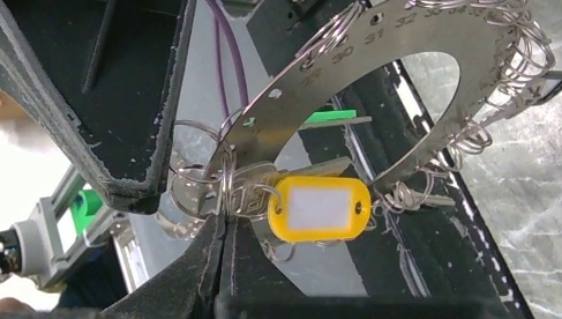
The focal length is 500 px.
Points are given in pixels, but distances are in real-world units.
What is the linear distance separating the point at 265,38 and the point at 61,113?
386mm

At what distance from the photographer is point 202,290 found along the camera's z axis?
0.281 feet

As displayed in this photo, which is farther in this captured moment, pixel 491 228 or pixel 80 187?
pixel 80 187

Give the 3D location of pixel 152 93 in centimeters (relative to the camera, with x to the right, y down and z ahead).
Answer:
(-3.6, -1.9, 13.9)

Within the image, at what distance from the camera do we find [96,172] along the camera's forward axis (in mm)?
119

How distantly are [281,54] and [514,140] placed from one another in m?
0.227

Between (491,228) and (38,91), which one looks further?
(491,228)

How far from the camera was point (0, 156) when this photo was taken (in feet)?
8.475

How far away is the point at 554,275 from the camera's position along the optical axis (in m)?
0.322

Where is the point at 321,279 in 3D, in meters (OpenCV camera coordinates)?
(0.036, 0.110, 0.464)

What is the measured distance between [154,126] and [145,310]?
0.066m

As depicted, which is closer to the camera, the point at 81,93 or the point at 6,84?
the point at 81,93

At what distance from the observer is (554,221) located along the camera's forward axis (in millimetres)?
320

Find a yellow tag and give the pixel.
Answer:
(315, 208)

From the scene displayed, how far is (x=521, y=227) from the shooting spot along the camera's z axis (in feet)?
1.098

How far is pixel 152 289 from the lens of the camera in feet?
0.285

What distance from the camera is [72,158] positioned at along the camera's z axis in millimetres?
131

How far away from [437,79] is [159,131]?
11.15 inches
